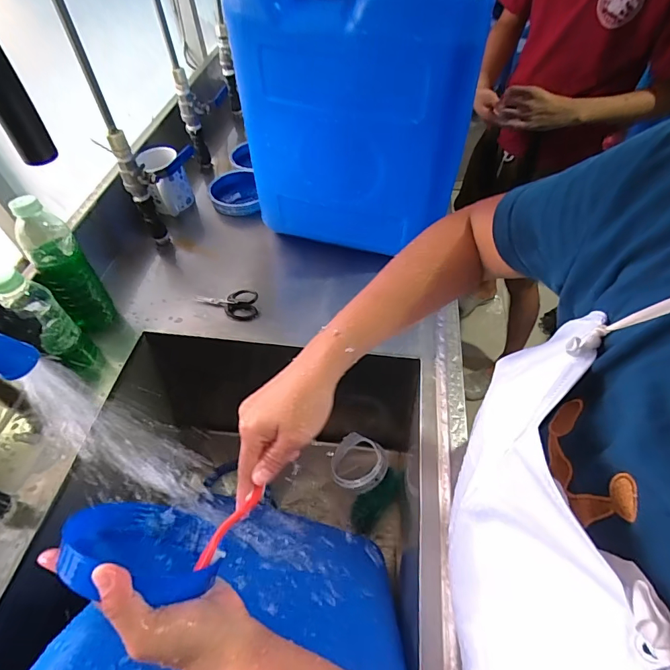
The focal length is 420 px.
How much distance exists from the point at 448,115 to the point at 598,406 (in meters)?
0.44

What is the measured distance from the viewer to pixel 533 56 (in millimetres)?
931

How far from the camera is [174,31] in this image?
1005 millimetres

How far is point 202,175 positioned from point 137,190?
267mm

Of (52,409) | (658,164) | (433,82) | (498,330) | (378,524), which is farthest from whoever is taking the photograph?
(498,330)

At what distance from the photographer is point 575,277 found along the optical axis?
284 mm

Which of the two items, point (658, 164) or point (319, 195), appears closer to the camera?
point (658, 164)

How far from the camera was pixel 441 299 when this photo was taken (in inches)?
16.48

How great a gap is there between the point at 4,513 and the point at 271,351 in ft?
1.18

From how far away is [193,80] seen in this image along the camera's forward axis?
1.04 metres

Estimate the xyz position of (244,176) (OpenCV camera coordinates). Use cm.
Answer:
(-18.3, -32.7, 84.1)

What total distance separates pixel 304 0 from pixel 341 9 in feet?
0.17

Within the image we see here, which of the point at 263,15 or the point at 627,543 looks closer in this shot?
the point at 627,543

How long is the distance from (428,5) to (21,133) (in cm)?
41.6

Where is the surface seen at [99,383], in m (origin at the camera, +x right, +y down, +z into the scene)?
(-0.335, 0.067, 0.613)

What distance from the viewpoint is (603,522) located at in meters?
0.21

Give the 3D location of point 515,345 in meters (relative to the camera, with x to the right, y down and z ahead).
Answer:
(0.640, 0.032, 1.452)

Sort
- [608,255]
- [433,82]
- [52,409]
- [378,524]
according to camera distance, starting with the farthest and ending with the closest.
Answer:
[378,524]
[52,409]
[433,82]
[608,255]

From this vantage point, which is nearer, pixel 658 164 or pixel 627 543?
pixel 627 543

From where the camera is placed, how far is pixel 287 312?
67.4cm

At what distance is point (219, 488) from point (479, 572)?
653 millimetres

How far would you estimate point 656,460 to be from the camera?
18.4 centimetres

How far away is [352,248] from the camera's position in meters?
0.73
